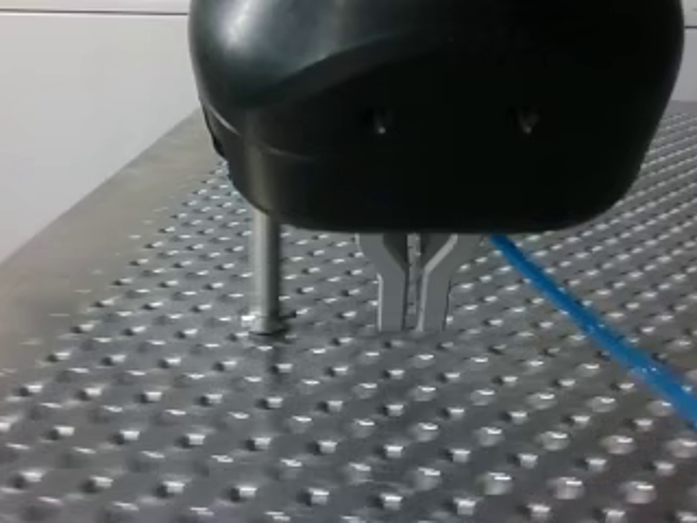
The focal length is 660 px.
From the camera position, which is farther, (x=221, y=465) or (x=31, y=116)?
(x=31, y=116)

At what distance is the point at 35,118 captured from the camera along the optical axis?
47.67 inches

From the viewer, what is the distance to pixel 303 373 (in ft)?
0.767

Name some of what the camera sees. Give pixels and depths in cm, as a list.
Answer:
- upright post (266,271): 24.8 cm

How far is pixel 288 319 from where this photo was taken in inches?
10.51

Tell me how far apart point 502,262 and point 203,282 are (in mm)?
141

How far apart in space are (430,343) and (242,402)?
7.6 centimetres

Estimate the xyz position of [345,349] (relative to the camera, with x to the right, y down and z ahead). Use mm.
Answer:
(-1, 33, 248)

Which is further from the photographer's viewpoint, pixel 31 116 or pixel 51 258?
pixel 31 116

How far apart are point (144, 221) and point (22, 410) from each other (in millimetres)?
161

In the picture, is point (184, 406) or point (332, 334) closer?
point (184, 406)

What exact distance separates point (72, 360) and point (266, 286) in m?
0.073

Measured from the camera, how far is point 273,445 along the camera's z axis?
199 millimetres

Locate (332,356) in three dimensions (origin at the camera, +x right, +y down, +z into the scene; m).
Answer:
(-0.006, 0.035, 0.244)

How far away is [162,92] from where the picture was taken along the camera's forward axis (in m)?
1.175

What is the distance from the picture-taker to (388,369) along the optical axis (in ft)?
0.776

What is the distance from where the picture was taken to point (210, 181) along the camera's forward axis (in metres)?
0.418

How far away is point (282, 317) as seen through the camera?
10.58 inches
